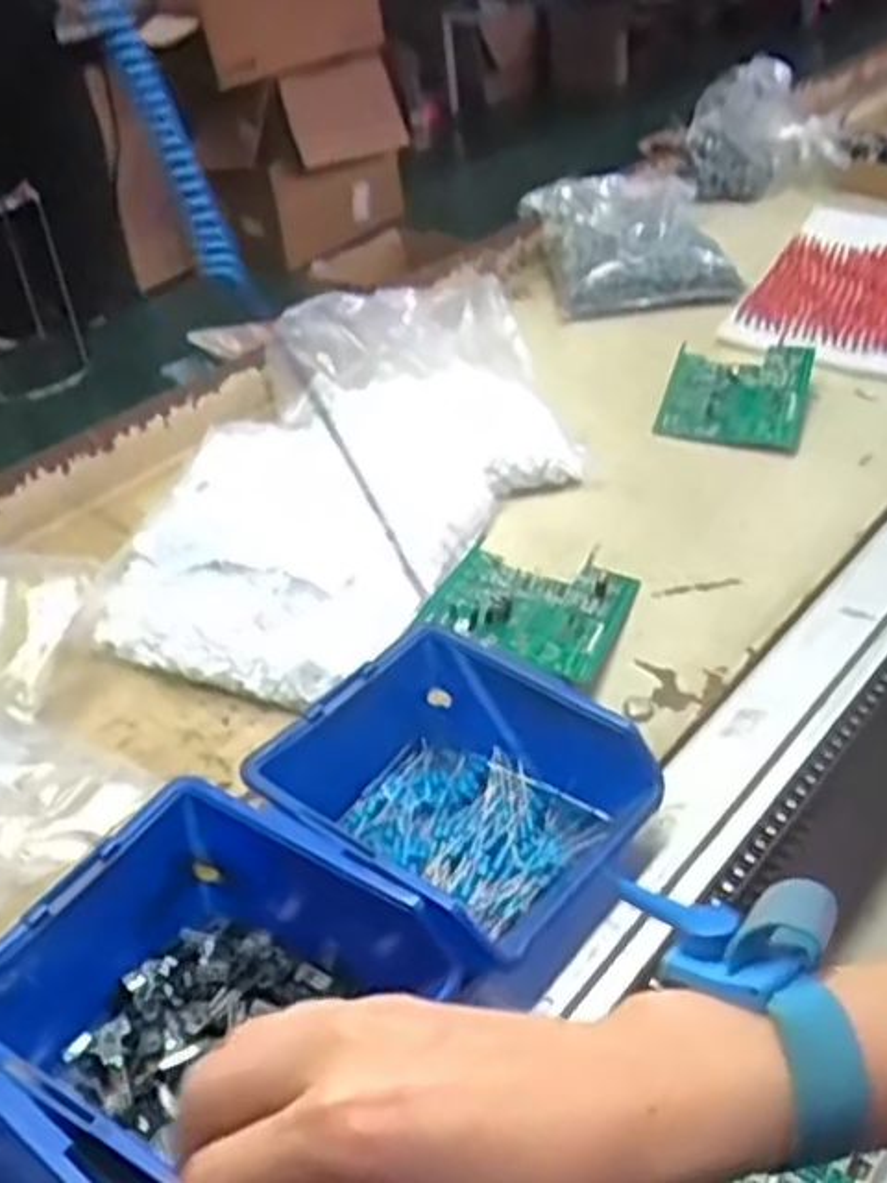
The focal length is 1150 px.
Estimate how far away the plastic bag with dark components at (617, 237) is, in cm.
99.8
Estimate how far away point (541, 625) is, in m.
0.616
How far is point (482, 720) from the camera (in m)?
0.445
